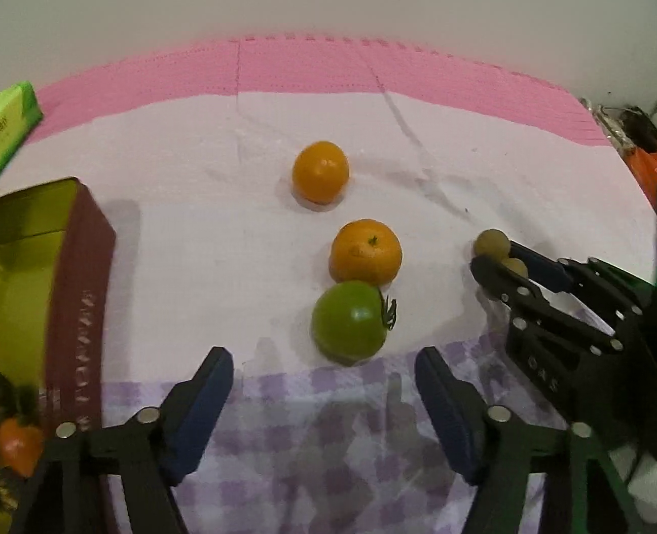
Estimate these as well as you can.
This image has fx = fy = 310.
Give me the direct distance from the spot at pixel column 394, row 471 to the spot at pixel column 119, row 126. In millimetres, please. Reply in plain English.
The distance separating the spot at pixel column 394, row 471 and the spot at pixel column 119, row 126 is roughly 334 millimetres.
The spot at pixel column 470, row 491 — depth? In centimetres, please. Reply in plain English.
The spot at pixel column 470, row 491 appears at a camera distance of 12.5 centimetres.
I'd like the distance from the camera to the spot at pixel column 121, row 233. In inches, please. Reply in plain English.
The camera is separated from the spot at pixel column 121, row 233 by 6.7 inches.
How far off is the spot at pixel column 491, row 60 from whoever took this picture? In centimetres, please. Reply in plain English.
From the lens, the spot at pixel column 491, row 60 is about 37.6 centimetres away.
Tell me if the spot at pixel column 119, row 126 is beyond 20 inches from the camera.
nope
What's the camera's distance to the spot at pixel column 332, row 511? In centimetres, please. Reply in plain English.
The spot at pixel column 332, row 511 sits 11.6 centimetres from the camera.
